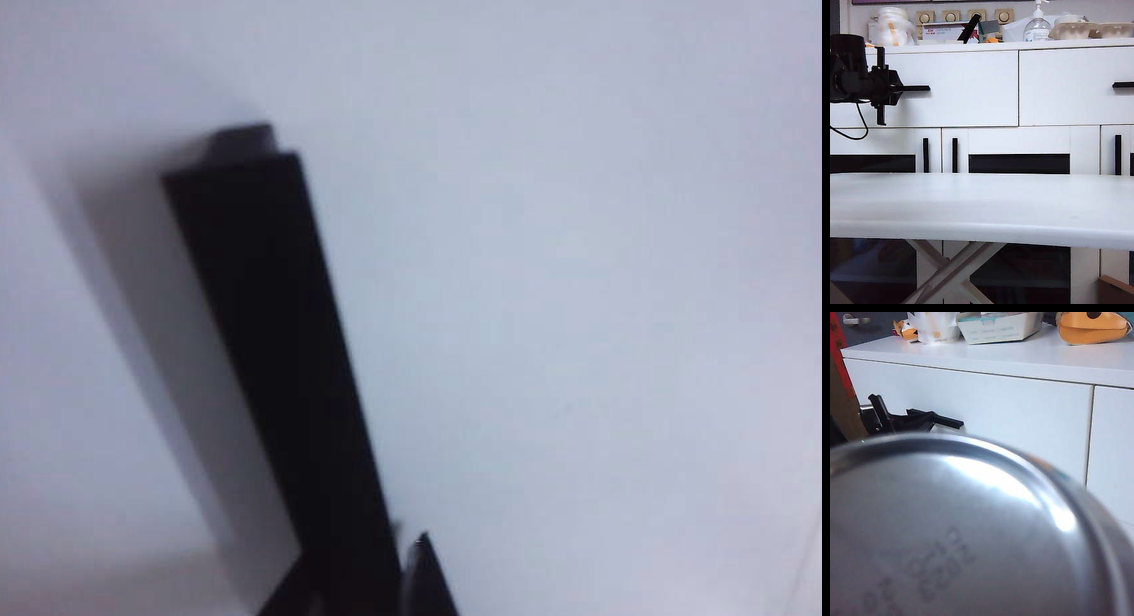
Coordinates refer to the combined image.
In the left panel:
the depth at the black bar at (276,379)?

3.3 in

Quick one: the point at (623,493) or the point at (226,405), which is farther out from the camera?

the point at (623,493)

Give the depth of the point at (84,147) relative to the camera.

3.0 in

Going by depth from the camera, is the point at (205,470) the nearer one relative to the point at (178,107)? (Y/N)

N

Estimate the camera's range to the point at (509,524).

4.8 in

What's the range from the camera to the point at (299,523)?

3.6 in

